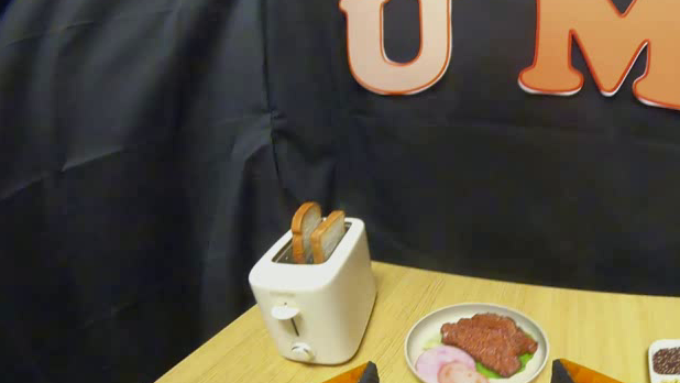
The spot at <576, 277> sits 614 millimetres from the camera.
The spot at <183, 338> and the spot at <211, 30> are 900 millimetres apart.
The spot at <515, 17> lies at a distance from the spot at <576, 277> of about 627 millimetres.
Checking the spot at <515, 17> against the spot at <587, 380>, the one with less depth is the spot at <587, 380>.
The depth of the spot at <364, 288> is 549 millimetres.
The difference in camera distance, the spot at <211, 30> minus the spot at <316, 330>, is 335 millimetres.
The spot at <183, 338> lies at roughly 877 millimetres from the camera.
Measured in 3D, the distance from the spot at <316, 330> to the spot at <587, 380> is 391 millimetres.
